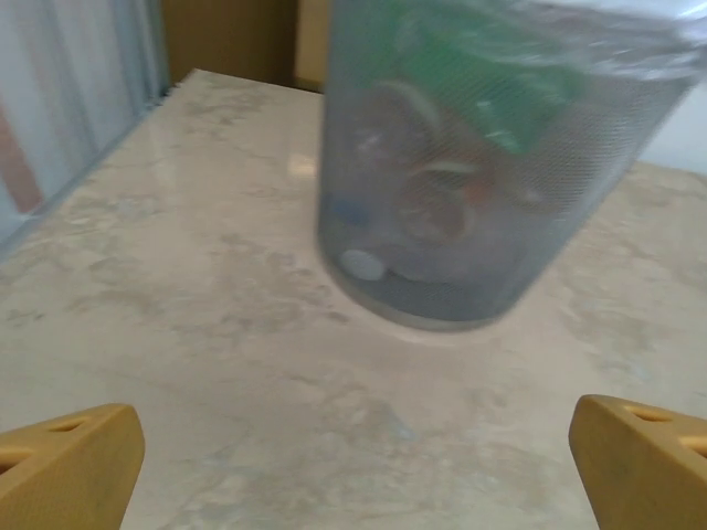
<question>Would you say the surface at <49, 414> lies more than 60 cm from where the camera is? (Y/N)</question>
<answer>N</answer>
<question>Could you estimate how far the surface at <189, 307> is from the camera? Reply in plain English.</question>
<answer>Approximately 34.1 cm.</answer>
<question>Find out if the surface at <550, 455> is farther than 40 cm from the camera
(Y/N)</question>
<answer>N</answer>
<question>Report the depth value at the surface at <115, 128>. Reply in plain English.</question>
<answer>54.7 cm.</answer>
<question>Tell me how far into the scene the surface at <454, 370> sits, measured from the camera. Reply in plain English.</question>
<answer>It's about 33.7 cm away.</answer>
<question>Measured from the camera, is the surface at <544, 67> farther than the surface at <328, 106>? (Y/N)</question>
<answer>N</answer>
